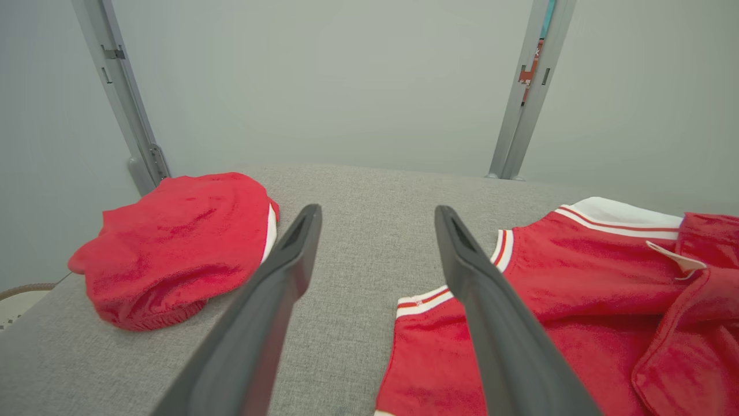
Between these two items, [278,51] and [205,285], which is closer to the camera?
[205,285]

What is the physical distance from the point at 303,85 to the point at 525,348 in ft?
2.322

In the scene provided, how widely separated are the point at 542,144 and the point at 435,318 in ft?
2.079

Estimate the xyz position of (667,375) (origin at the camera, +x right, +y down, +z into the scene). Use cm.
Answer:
(17.8, 10.5, 15.5)

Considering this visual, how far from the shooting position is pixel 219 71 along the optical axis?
0.678 m

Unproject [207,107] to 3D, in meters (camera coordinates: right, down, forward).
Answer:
(-0.422, -0.243, 0.730)

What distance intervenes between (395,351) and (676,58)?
804 millimetres

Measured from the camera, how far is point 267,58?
64.7 cm

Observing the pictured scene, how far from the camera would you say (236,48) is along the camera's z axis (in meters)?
0.644

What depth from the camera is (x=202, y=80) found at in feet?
2.277

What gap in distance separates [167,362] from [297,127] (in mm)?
622

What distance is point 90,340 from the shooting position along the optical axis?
0.193m

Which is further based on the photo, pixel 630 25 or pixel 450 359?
pixel 630 25

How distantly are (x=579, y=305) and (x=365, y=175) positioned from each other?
287 millimetres

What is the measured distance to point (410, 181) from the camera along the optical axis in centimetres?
39.7

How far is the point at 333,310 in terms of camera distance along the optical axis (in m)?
0.214

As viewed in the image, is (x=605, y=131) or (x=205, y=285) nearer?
(x=205, y=285)

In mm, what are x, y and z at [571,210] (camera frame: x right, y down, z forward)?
(215, 12, 293)

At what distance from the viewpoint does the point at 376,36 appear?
59.5 cm

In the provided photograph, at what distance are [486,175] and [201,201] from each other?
656mm

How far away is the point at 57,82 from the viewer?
511 millimetres

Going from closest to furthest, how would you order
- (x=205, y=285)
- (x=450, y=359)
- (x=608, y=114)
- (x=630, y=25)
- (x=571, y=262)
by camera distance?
(x=450, y=359) < (x=205, y=285) < (x=571, y=262) < (x=630, y=25) < (x=608, y=114)

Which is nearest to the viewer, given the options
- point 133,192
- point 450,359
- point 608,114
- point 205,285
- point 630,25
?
point 450,359
